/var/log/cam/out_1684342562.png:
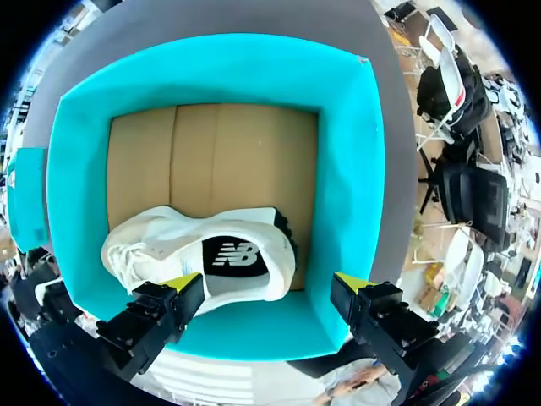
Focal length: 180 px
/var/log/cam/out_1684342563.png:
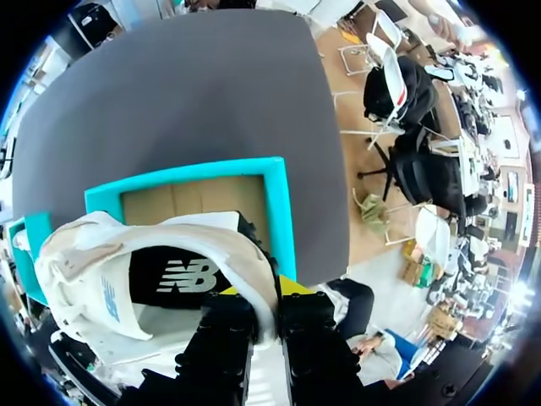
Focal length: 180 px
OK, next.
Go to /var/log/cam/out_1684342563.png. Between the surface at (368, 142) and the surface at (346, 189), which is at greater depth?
surface at (368, 142)

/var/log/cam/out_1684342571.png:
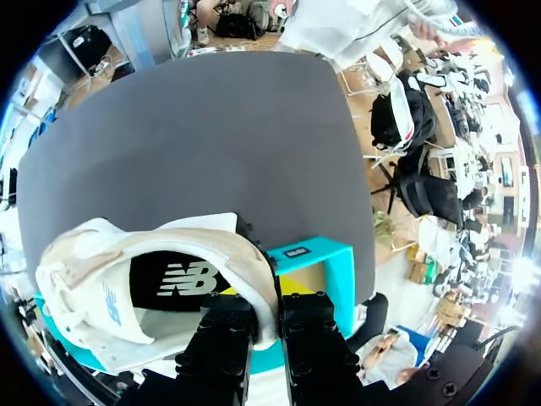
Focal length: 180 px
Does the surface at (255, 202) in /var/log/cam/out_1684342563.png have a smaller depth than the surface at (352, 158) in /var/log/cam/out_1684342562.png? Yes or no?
no

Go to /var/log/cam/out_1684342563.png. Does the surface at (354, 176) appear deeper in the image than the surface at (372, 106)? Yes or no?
yes

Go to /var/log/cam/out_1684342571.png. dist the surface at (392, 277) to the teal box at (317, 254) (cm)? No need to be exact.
202

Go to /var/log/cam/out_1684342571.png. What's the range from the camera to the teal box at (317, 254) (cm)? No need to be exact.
37

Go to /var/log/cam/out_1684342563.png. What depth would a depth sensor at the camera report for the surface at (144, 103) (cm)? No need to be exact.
32

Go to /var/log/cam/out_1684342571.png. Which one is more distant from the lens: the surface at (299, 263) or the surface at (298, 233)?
surface at (298, 233)

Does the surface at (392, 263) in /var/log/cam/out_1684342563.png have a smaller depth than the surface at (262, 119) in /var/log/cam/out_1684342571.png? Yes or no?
no

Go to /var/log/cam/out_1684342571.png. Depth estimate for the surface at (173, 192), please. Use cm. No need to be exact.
40

